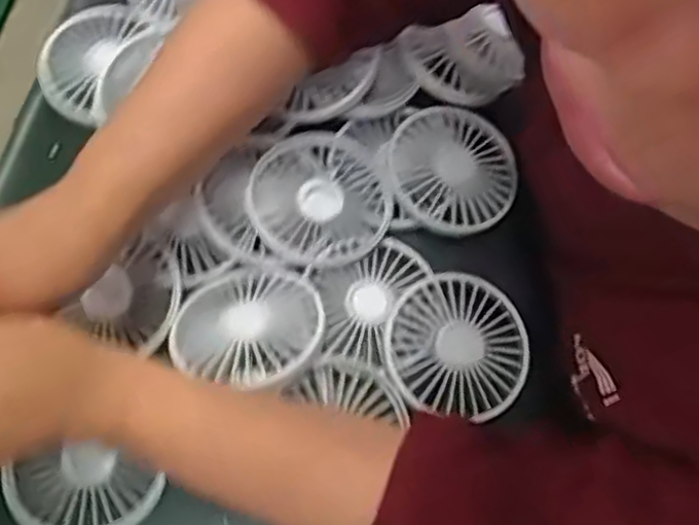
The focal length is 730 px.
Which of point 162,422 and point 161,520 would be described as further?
point 161,520

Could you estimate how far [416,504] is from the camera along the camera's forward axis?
0.32 m

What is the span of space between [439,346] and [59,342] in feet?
0.71

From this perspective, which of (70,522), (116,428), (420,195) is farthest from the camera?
(420,195)

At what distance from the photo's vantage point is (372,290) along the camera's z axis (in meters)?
0.44

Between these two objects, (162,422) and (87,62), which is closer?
(162,422)

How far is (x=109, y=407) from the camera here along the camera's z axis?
29.7 cm

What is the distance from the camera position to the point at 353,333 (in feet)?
1.41

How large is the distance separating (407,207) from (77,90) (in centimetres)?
22.7

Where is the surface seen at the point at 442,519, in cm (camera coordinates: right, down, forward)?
(3.9, 10.9, 31.0)

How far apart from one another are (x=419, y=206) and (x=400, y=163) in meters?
0.03

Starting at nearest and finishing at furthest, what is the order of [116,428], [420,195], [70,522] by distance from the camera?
[116,428] < [70,522] < [420,195]

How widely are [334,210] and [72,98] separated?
187mm

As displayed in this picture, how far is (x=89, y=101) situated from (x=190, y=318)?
0.16 metres

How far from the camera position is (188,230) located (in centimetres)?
44.9

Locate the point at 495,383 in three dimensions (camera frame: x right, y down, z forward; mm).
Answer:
(86, 71, 428)

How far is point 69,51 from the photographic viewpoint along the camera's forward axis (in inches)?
19.00

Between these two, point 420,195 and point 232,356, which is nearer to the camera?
point 232,356

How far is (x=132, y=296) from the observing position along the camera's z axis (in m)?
0.43

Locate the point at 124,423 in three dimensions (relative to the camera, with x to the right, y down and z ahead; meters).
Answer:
(-0.092, 0.066, 0.301)

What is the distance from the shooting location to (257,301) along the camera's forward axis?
0.42m

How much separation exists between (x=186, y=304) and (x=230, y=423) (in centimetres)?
13.0

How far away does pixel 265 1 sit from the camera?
0.37m
